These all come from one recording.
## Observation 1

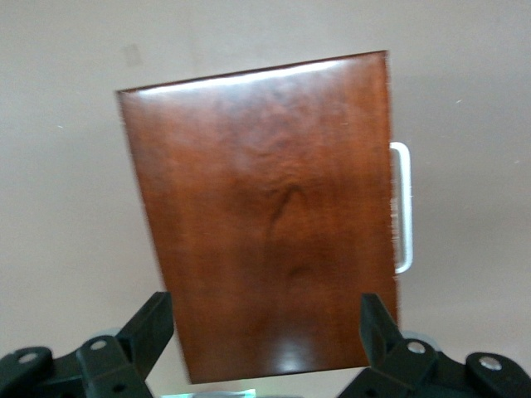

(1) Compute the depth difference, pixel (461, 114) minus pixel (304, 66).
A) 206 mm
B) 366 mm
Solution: A) 206 mm
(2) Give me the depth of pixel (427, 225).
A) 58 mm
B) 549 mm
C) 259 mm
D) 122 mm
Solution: B) 549 mm
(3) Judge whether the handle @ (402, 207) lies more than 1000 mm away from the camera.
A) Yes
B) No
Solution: B) No
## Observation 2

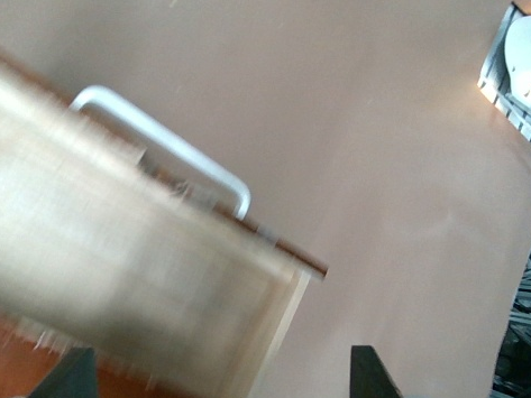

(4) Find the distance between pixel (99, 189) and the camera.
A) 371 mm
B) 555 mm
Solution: A) 371 mm
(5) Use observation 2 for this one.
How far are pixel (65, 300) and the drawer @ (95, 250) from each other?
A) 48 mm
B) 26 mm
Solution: A) 48 mm
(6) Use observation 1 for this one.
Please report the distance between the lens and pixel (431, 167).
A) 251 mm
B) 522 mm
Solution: B) 522 mm
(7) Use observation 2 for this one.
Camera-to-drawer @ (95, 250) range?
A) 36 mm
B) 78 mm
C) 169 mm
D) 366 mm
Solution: D) 366 mm
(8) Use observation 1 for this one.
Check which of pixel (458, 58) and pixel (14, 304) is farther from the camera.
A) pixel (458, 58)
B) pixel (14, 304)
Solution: B) pixel (14, 304)
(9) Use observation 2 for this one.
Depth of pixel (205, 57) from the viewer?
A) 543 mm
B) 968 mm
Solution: A) 543 mm
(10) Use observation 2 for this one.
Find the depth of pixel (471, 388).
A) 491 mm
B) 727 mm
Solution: B) 727 mm
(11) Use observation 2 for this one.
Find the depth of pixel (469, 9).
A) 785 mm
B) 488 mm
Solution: A) 785 mm
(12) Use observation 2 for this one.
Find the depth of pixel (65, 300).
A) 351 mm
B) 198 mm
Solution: A) 351 mm
